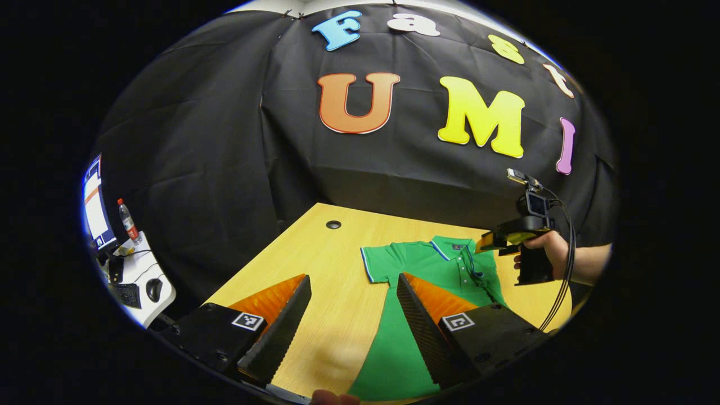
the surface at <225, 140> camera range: 48.4 cm
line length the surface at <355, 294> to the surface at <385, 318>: 8.5 cm
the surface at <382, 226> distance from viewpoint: 60.6 cm
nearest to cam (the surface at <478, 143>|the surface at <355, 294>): the surface at <355, 294>
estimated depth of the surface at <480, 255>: 43.9 cm
